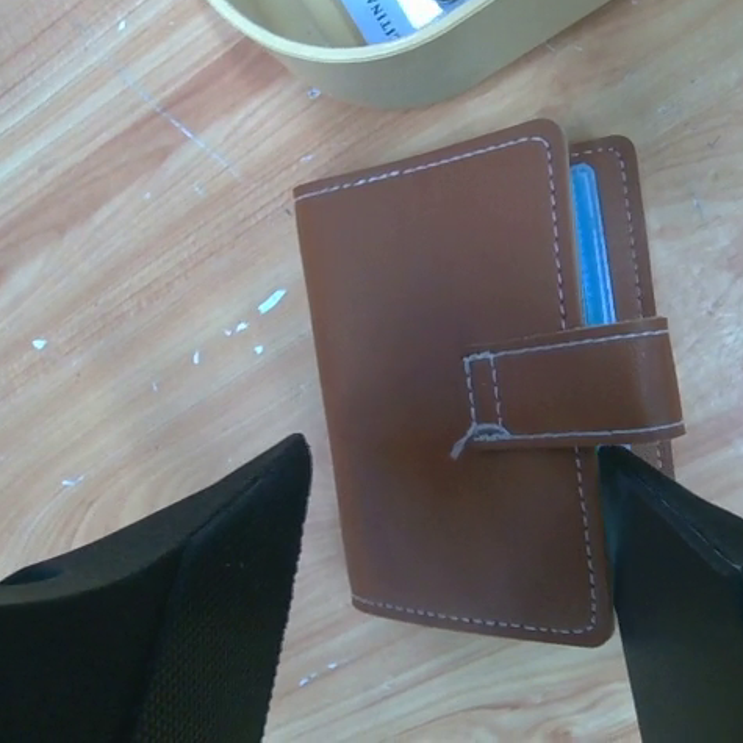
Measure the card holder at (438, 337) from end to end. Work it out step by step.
True size ≈ 10.3 cm
Endpoints: (463, 143), (536, 639)
Apparent size = √((536 − 463)² + (639 − 143)²) = 501 px
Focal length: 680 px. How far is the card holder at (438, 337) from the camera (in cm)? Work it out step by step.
Distance = focal length × true size / apparent size = 680 × 10.3 / 501 = 14.0 cm
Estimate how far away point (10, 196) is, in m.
0.187
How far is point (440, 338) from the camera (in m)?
0.143
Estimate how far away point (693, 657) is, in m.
0.092
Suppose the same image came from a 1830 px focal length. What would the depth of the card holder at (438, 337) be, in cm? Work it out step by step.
Distance = focal length × true size / apparent size = 1830 × 10.3 / 501 = 37.6 cm
